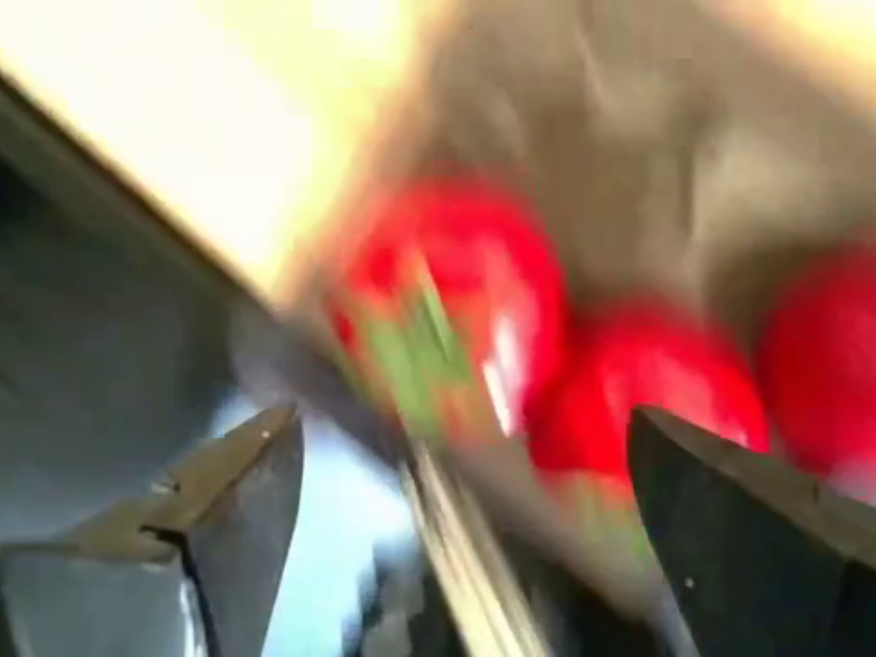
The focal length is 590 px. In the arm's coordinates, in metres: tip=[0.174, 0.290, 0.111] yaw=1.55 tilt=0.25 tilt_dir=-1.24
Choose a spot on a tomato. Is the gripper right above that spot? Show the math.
Tomato: pixel (448, 302)
Spot straight below the gripper: (519, 298)
Gap right in the image ≈ -0.019 m
Gap up in the image ≈ -0.001 m
Image right, in the arm's axes = (cos(yaw), sin(yaw)) = (cos(1.55), sin(1.55)) = (0.021, 1.000)
Image up, in the arm's axes = (-sin(yaw), cos(yaw)) = (-1.000, 0.021)
Move = gap right × image right + gap up × image up = -0.019 × (0.021, 1.000) + (-0.001) × (-1.000, 0.021) = (0.001, -0.019) m
Target = tip + move = (0.174, 0.290) + (0.001, -0.019) = (0.175, 0.271) m
Length of the move = √(0.001² + (-0.019)²) = 0.019 m
Lined up (within 0.02 m)? 0.019 < 0.02, so yes
